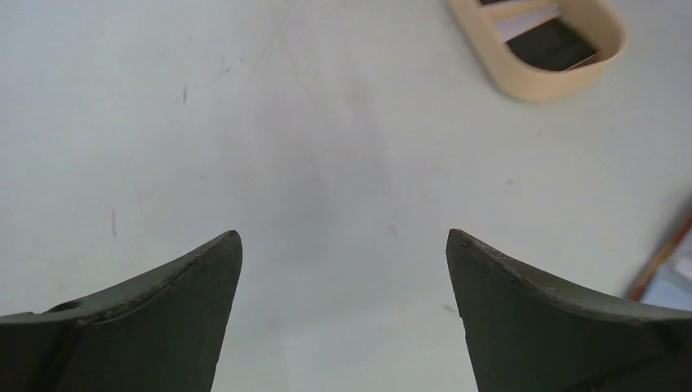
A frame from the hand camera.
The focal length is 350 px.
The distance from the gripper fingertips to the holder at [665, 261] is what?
25.1cm.
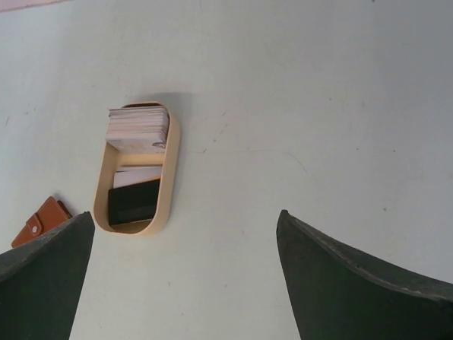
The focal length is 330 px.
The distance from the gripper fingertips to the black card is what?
31.7cm.
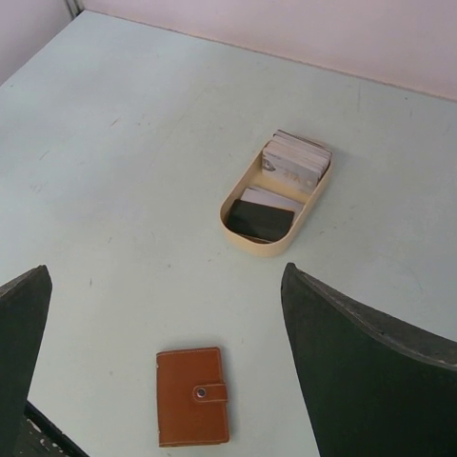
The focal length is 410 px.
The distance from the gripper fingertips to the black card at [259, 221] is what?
43.7cm.
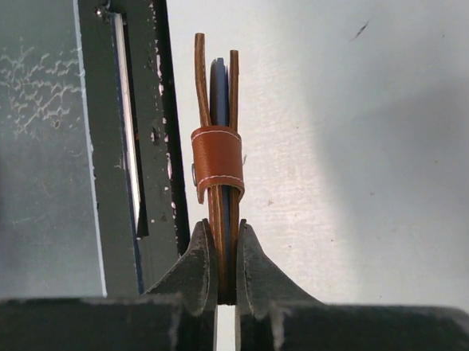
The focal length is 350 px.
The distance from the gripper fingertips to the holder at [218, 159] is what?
4.2cm.
